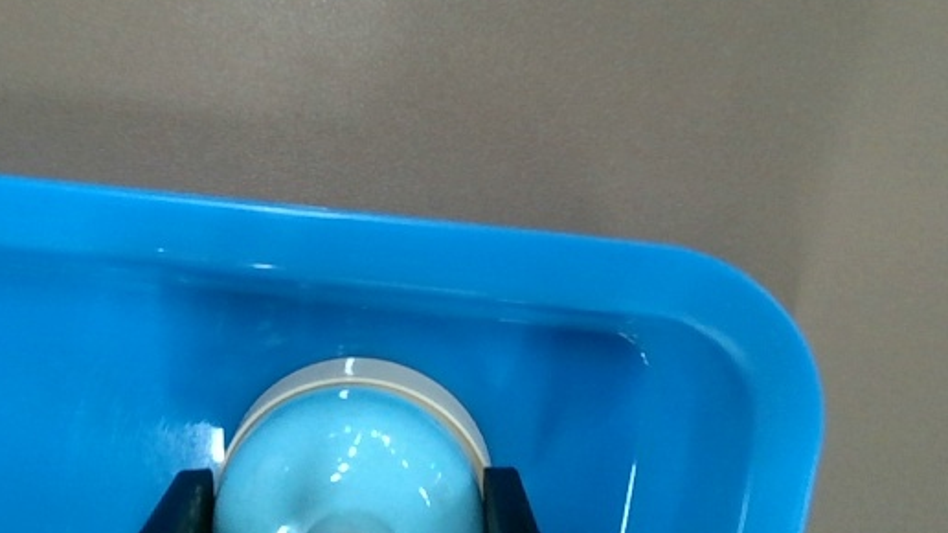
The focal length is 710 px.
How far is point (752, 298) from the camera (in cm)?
13.5
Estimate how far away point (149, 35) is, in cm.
16.3
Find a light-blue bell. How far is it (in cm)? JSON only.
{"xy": [349, 504], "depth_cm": 13.2}
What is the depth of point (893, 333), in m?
0.172
